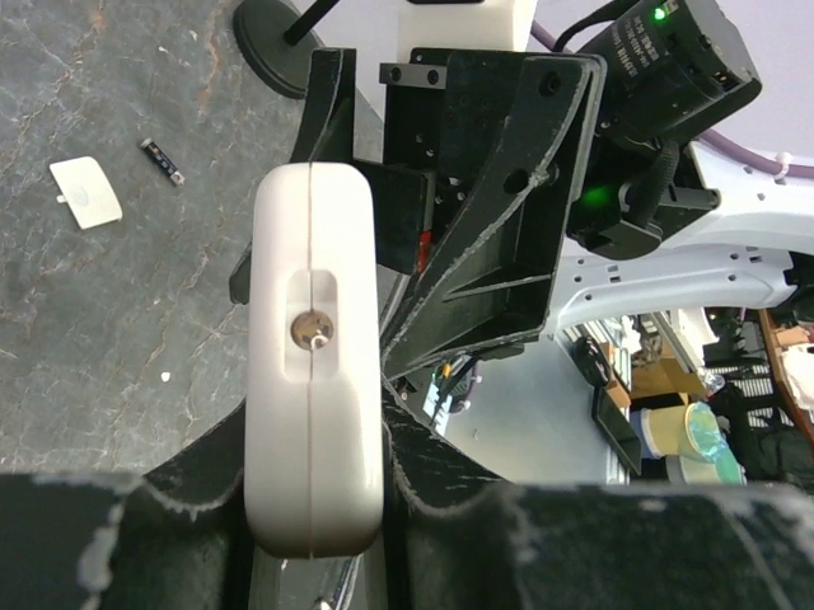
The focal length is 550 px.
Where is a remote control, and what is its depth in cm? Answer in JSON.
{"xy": [316, 370], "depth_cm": 6.9}
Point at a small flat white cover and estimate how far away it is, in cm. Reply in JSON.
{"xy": [85, 192], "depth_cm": 38.0}
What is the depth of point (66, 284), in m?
0.356
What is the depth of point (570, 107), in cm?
17.6
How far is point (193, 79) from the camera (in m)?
0.491
